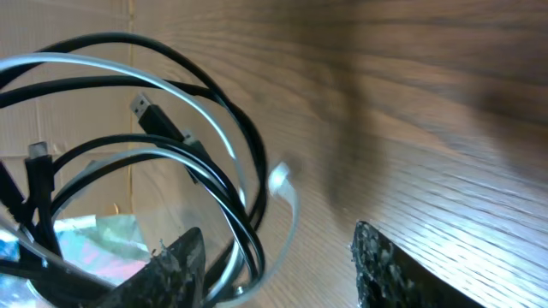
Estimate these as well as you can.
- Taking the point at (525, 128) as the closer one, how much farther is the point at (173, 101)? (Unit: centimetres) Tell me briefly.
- 36.5 cm, approximately.
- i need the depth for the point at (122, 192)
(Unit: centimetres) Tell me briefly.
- 88.7 cm, roughly.
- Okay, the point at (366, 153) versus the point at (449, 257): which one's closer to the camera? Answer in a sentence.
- The point at (449, 257) is closer.
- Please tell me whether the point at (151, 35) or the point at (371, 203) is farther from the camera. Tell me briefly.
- The point at (151, 35).
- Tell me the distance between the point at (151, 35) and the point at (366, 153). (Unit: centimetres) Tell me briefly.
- 57.1 cm or so.
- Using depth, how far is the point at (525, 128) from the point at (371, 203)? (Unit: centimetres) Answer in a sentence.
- The distance is about 8.0 cm.
